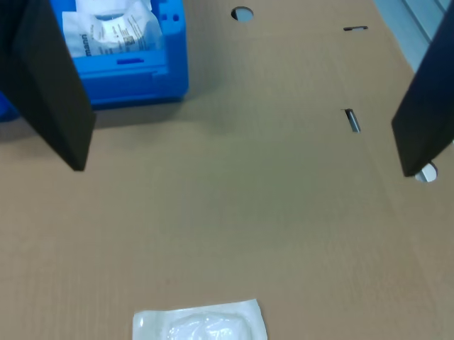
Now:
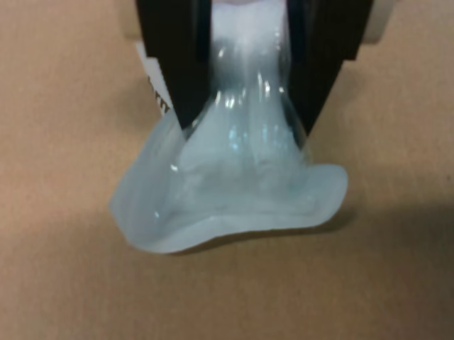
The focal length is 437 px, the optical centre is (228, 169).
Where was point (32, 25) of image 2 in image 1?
[97, 283]
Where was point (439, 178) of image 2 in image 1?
out of view
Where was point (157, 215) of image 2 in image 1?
out of view
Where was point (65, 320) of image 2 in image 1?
out of view
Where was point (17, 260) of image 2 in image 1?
out of view
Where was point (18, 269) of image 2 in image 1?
out of view
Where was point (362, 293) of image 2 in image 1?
out of view
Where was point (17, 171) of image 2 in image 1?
out of view
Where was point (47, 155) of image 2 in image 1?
out of view
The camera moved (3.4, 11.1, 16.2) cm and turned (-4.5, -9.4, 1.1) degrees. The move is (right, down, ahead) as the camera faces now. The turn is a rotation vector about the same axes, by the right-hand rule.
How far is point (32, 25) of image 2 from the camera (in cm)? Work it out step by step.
Match in image 1: (97, 283)
Lens distortion: small
Corrected for the turn = (97, 283) rotated by (4.5, 9.4, -1.1) degrees = (175, 245)
Disparity in y = 245 - 25 = 220 px
Pixels from centre = 245 - 169 = 76 px
Depth = (focal length * move down - pixels from centre * move ahead) / disparity = (437 * 11.1 - 76 * 16.2) / 220 = (4850.7 - 1231.2) / 220 = 3619.5 / 220 = 16.5 cm
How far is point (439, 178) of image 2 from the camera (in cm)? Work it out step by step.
Match in image 1: out of view, so can't triangulate
Depth by eye ≈ 11.8 cm
